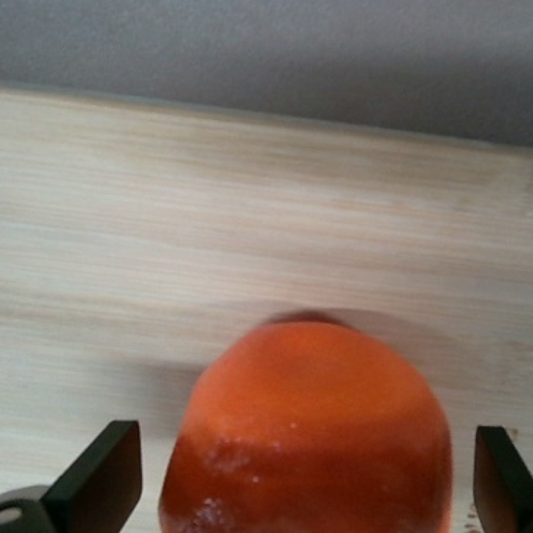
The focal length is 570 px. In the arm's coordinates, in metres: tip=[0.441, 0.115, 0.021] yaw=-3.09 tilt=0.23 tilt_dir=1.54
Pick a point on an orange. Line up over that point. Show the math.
Orange: at (312, 476)
Spot straight below the gripper: (315, 401)
Offset right in the picture ≈ 0.004 m
Offset up in the picture ≈ 0.025 m, after correcting for the viewing angle (in raw pixels, the point is below the landing spot)
Picture right, in the arm's axes = (cos(yaw), sin(yaw)) = (cos(-3.09), sin(-3.09)) = (-0.999, -0.052)
Picture up, in the arm's axes = (-sin(yaw), cos(yaw)) = (0.052, -0.999)
Move = offset right × picture right + offset up × picture up = 0.004 × (-0.999, -0.052) + 0.025 × (0.052, -0.999) = (-0.003, -0.025) m
Target = tip + move = (0.441, 0.115) + (-0.003, -0.025) = (0.438, 0.090) m
Length of the move = √((-0.003)² + (-0.025)²) = 0.025 m
Lined up already (within 0.02 m)? 0.025 ≥ 0.02, so no
